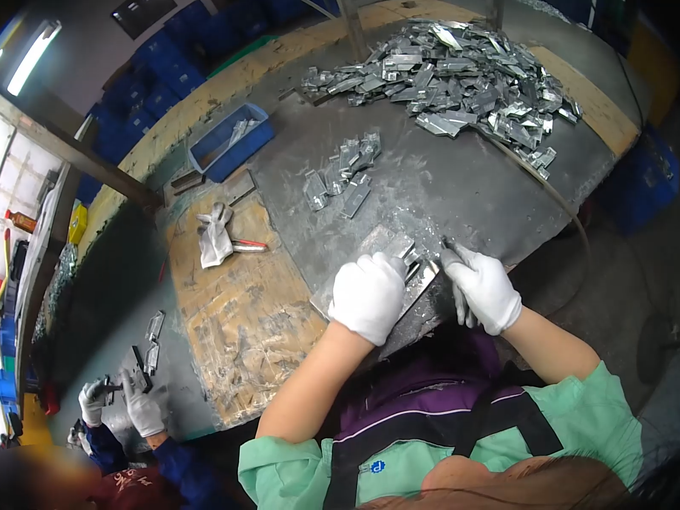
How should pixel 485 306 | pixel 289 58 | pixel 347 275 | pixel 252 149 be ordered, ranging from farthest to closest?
pixel 289 58, pixel 252 149, pixel 347 275, pixel 485 306

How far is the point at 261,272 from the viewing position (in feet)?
1.502

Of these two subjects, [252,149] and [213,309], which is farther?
[252,149]

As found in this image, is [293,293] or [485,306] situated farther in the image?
[293,293]

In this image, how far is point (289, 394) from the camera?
0.270 meters

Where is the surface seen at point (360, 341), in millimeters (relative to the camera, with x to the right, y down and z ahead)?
(22, 93, 271)

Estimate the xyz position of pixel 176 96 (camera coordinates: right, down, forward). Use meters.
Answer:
(-1.554, -1.567, 1.810)

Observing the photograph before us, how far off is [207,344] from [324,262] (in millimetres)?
281

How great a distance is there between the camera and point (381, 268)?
28.8 centimetres

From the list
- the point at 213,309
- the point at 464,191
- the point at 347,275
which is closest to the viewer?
the point at 347,275

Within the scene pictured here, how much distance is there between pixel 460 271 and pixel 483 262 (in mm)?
30

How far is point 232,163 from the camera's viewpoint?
0.542m

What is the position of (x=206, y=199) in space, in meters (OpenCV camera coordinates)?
(-0.318, -0.137, 0.559)

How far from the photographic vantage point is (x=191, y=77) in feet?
5.779

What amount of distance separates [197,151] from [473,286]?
2.149 ft

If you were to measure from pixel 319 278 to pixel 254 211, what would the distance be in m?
0.205

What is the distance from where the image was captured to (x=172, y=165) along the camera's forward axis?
2.169ft

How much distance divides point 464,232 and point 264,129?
1.565 ft

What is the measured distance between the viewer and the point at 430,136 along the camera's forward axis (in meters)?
0.462

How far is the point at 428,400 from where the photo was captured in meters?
0.268

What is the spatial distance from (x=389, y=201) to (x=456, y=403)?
1.094 feet

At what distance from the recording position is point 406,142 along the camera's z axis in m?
0.471

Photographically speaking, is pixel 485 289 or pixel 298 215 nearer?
pixel 485 289
